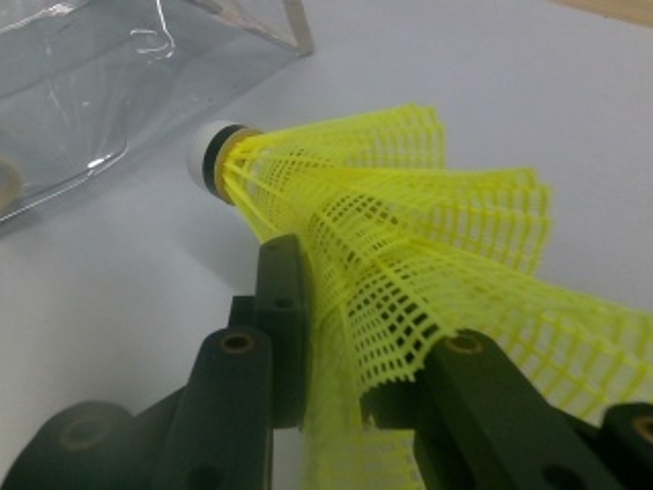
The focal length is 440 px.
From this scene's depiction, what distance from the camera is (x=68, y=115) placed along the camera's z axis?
9.22 inches

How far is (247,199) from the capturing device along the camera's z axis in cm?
13.5

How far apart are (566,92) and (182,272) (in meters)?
0.210

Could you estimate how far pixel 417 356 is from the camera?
0.076 m

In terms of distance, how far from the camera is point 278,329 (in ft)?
0.256

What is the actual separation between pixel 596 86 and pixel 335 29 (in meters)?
0.151

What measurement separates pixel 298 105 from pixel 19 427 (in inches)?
7.49

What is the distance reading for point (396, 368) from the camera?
3.07 inches

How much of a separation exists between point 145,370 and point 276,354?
3.54 inches

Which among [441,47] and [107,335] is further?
[441,47]

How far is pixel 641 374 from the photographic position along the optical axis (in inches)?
4.92

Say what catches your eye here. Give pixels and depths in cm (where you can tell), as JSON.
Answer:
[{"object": "shuttlecock", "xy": [423, 225]}, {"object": "bag", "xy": [35, 103], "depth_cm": 24.3}]

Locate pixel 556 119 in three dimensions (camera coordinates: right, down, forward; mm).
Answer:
(110, -60, 224)

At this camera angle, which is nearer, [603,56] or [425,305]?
[425,305]

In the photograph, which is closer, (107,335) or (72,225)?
(107,335)

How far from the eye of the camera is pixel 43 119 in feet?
0.762

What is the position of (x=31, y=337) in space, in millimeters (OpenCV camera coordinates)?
(-110, 35, 154)

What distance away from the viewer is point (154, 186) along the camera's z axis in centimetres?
20.2
